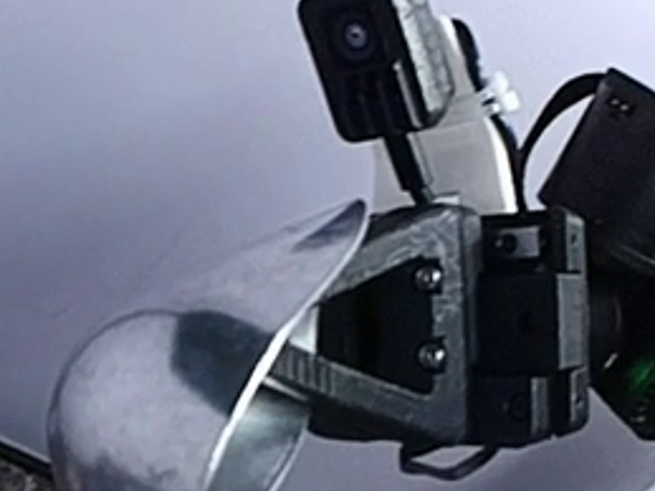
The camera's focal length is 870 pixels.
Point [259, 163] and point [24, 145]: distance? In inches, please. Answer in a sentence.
The distance from point [259, 163] to point [24, 145] is 7.2 in.

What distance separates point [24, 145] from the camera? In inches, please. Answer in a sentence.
Along the camera's viewing axis, point [24, 145] is 25.0 in out.

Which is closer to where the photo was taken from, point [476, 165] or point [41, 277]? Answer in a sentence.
Point [476, 165] and point [41, 277] differ in depth, and the closer of them is point [476, 165].

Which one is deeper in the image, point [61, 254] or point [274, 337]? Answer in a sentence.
In terms of distance to the camera, between point [274, 337] and point [61, 254] the larger belongs to point [61, 254].

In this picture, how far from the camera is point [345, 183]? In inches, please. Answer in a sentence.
From the viewpoint of this photo, point [345, 183] is 25.1 in away.

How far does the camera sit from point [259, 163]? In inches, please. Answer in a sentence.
The range from the camera to point [259, 163] is 25.0 in.

